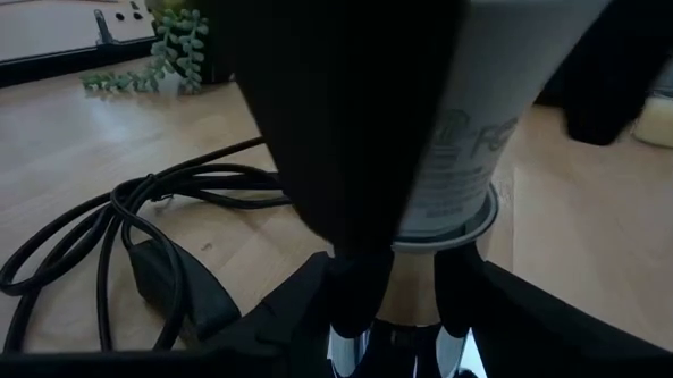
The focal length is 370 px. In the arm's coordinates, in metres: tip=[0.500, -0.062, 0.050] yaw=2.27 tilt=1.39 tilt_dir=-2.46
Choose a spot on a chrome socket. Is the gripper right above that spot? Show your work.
Chrome socket: at (400, 333)
Spot straight below the gripper: (377, 374)
Offset right in the image: about -0.001 m
Offset up in the image: about -0.021 m (measured in the arm's xy plane; from this camera angle, the point appears above the landing spot)
Image right, in the arm's axes = (cos(yaw), sin(yaw)) = (cos(2.27), sin(2.27)) = (-0.644, 0.765)
Image up, in the arm's axes = (-sin(yaw), cos(yaw)) = (-0.765, -0.644)
Move = offset right * image right + offset up * image up = -0.001 * (-0.644, 0.765) + (-0.021) * (-0.765, -0.644) = (0.017, 0.013) m
New position = tip + move = (0.500, -0.062) + (0.017, 0.013) = (0.517, -0.049) m
Length of the move = sqrt(0.017^2 + 0.013^2) = 0.021 m
Lined up (within 0.02 m)? 0.021 >= 0.02, so no
